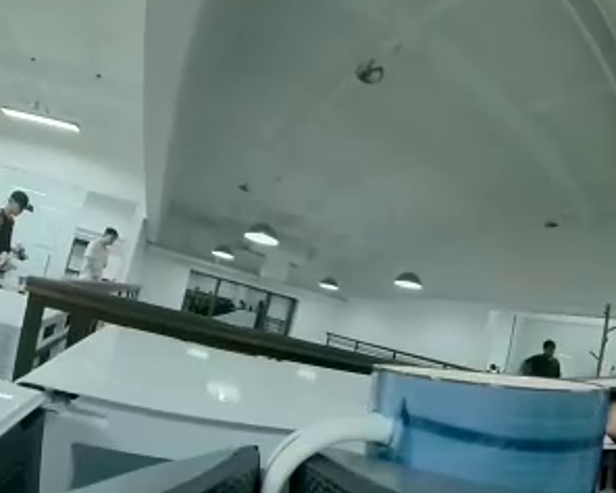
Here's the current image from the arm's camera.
Which is farther from the spot the photo was taken from, pixel column 325, row 40 or pixel column 525, row 175?
Answer:
Pixel column 525, row 175
Distance of pixel column 88, row 115 from camera < 10 m?
Answer:
Yes
how far away is pixel column 481, row 159 from the camera in this shot
Answer:
3.51 m
Which is further off, pixel column 234, row 433 or pixel column 496, row 175?
Answer:
Pixel column 496, row 175
